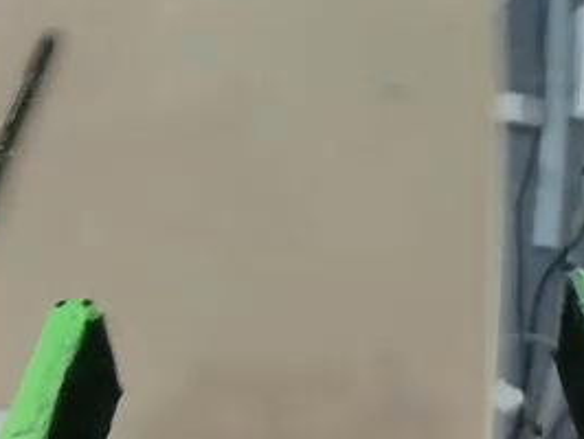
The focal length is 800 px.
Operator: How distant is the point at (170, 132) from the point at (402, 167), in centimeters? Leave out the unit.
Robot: 14.3
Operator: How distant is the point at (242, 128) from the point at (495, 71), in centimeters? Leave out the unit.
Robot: 17.4
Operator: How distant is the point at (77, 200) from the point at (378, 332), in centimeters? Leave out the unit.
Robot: 18.9
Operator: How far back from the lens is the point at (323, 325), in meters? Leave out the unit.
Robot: 0.455
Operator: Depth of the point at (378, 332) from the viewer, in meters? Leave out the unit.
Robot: 0.458
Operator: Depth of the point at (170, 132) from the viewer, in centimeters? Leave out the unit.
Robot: 46.9
